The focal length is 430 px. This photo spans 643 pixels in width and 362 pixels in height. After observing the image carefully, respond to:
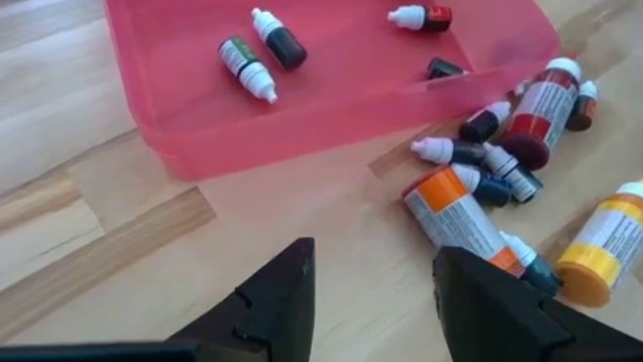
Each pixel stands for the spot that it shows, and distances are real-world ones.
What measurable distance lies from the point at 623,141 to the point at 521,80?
0.401 ft

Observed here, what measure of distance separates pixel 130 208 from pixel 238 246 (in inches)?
2.42

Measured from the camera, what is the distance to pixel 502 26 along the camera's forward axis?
298 mm

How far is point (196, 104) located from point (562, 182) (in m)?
0.257

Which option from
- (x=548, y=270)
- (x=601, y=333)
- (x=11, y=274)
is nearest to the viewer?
(x=601, y=333)

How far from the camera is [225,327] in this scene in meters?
0.062

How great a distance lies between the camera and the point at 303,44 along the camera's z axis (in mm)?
302

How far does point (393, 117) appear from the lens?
26.5cm

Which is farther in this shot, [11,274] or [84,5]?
[84,5]

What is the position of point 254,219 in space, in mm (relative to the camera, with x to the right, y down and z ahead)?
(-38, 22, 245)

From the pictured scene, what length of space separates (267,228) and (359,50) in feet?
0.493

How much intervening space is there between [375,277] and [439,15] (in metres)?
0.205

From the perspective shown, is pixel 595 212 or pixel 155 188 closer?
pixel 155 188

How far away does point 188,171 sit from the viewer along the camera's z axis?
0.772 feet

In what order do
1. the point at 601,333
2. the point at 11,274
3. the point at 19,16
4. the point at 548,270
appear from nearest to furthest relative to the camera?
the point at 601,333 → the point at 11,274 → the point at 548,270 → the point at 19,16

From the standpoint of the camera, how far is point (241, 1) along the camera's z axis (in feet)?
1.008

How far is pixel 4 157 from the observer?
9.19 inches

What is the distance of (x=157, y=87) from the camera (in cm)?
26.7

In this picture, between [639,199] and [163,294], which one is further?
[639,199]

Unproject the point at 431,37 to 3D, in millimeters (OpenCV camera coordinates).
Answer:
(87, -112, 330)

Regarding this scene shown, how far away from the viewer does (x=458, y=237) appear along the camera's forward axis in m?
0.232

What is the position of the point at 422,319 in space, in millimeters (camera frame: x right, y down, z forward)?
(58, 79, 239)

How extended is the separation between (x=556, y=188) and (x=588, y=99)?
78mm
